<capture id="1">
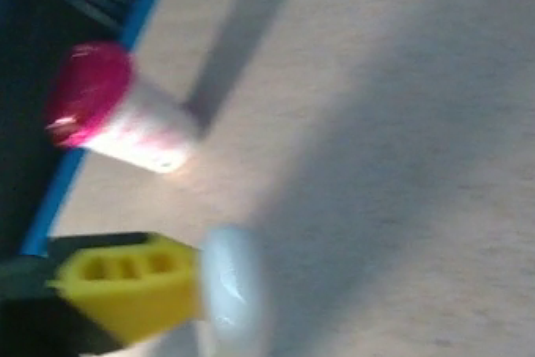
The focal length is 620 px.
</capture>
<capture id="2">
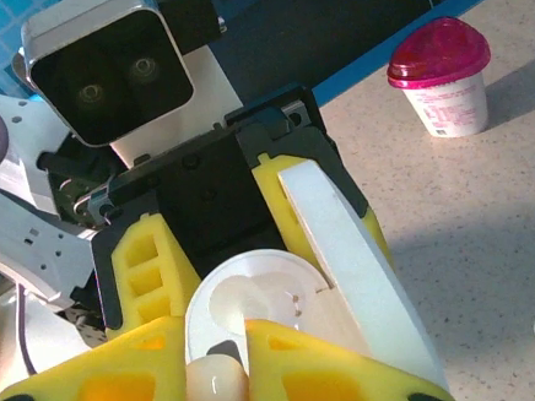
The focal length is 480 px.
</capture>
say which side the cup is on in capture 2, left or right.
right

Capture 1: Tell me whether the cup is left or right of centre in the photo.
left

